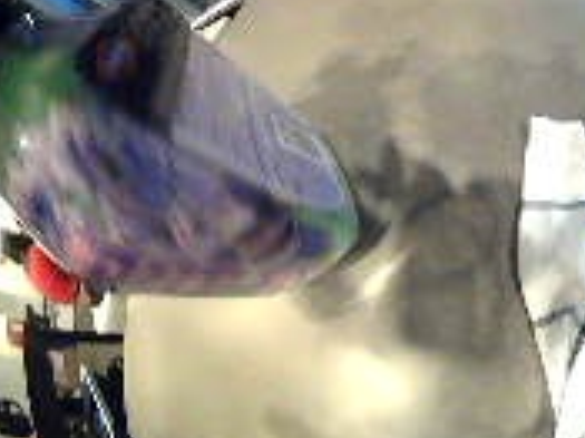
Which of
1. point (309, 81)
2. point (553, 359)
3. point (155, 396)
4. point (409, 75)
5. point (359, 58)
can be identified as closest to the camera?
point (553, 359)

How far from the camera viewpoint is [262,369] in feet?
0.529

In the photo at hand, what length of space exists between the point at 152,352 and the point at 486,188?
357 millimetres

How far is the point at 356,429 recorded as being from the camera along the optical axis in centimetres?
11.3

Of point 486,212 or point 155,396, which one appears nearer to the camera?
point 486,212

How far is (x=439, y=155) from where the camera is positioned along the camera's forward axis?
0.386ft

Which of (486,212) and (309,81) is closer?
(486,212)

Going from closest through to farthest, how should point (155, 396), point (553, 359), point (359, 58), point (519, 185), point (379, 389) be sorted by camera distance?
point (553, 359) → point (519, 185) → point (379, 389) → point (359, 58) → point (155, 396)

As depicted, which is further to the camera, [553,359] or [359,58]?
[359,58]

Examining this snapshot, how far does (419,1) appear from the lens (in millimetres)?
143

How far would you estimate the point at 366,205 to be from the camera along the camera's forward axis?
0.457 feet

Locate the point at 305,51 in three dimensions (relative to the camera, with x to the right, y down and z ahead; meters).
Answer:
(0.007, -0.156, 0.209)

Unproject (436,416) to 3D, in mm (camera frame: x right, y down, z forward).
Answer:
(65, 99, 90)

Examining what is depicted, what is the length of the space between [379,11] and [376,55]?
0.191 ft

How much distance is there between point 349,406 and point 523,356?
95 mm

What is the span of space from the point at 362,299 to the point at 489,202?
0.083 m

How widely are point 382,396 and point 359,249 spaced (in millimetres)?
82

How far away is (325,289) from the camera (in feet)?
0.473

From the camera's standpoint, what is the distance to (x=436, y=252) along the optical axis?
0.110 meters

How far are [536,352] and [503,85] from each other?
0.143 meters

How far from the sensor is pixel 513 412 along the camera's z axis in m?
0.067

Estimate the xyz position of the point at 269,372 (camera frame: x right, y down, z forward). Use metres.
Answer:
(-0.019, 0.104, 0.157)

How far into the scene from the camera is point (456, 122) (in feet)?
0.375
